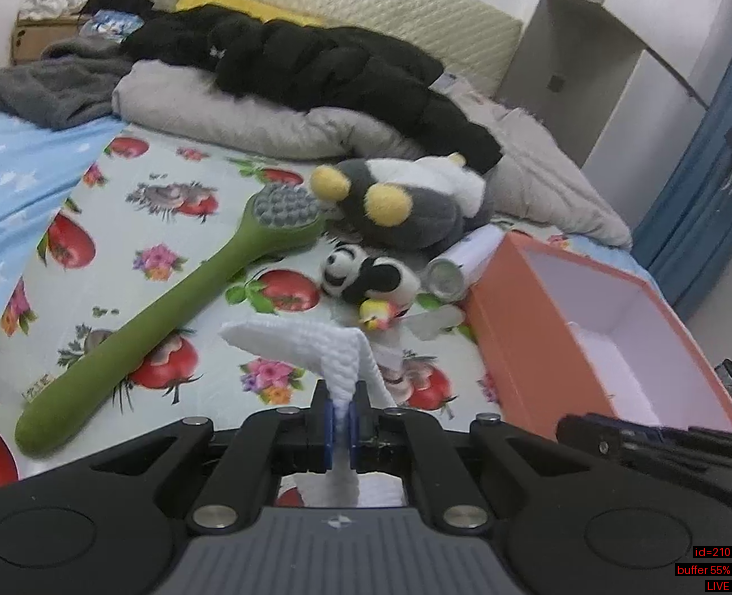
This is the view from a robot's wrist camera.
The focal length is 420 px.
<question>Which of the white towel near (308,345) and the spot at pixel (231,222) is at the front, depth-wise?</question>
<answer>the white towel near (308,345)</answer>
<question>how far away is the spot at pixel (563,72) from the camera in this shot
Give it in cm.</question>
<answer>197.8 cm</answer>
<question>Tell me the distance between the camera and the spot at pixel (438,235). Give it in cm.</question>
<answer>55.4 cm</answer>
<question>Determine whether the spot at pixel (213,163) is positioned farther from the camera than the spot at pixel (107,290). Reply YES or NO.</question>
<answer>YES</answer>
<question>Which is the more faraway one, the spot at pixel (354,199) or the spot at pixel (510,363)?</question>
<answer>the spot at pixel (354,199)</answer>
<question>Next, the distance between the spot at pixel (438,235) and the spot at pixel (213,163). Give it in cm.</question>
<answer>34.7 cm</answer>
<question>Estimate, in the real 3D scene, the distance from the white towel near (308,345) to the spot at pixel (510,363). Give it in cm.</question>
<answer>34.0 cm</answer>
